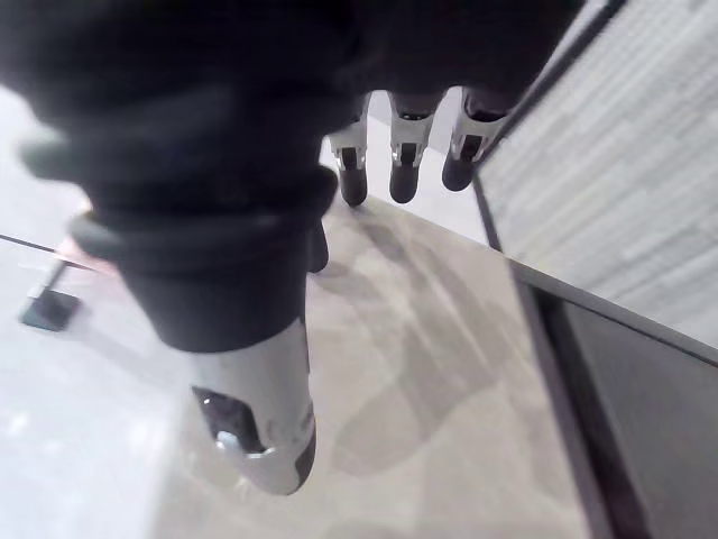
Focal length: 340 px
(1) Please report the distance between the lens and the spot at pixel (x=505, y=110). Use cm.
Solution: 11.1 cm
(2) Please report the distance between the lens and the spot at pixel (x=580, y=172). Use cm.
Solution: 97.2 cm
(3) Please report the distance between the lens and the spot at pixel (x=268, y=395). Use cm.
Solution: 6.8 cm
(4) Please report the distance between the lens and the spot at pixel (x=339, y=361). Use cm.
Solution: 14.8 cm
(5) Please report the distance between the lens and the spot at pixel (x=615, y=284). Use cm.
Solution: 79.2 cm
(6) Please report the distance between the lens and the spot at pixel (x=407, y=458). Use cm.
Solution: 13.4 cm
